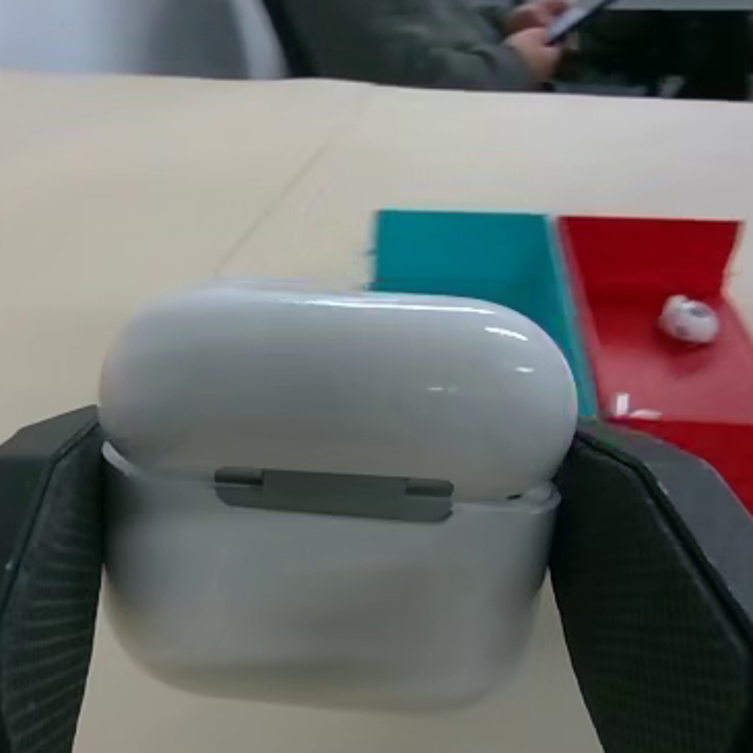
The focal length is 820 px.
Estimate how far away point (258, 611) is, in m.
0.088
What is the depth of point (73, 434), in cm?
8.8
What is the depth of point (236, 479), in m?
0.084
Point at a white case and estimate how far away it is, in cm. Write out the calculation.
Pixel: (331, 485)
Opposite edges: (109, 485), (553, 510)
Apparent span = sqrt((553 - 109)**2 + (510 - 485)**2) = 445 px
Physical span ~ 4.7 cm
Distance = focal length * physical span / apparent span = 820 * 4.7 / 445 = 8.7 cm
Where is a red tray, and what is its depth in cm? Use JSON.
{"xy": [679, 349], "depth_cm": 33.6}
